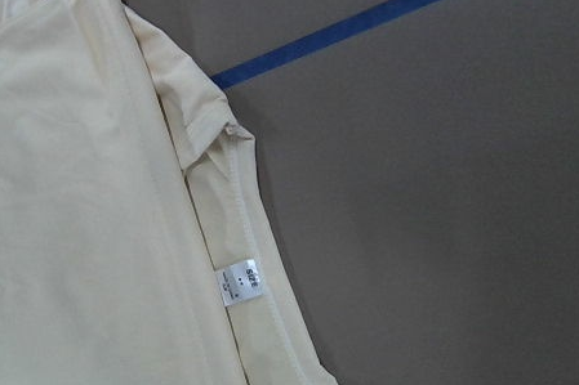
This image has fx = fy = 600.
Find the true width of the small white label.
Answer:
Around 2.3 cm
